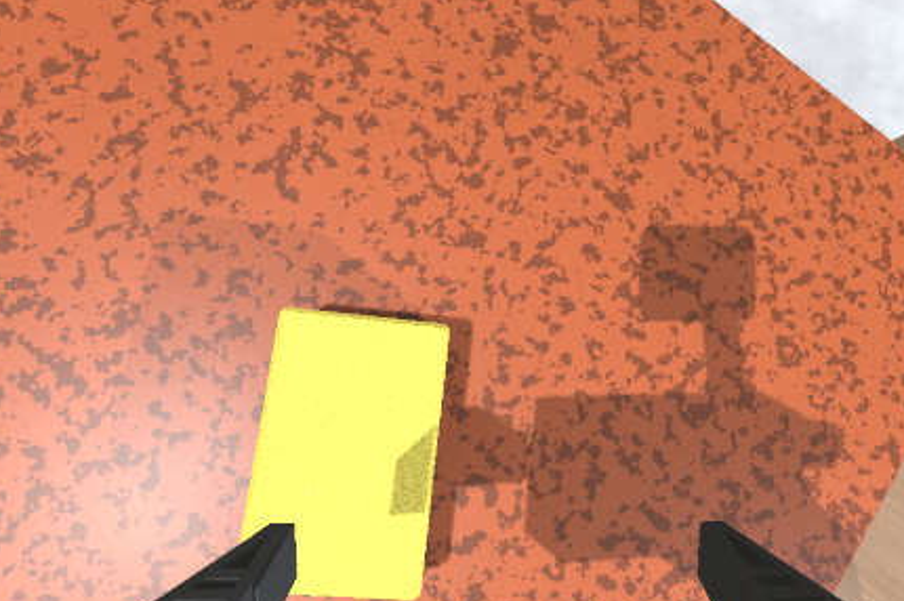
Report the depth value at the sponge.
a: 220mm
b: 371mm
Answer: a
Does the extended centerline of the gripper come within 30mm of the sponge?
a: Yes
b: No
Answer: b
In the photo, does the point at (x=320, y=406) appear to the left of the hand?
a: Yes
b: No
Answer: a
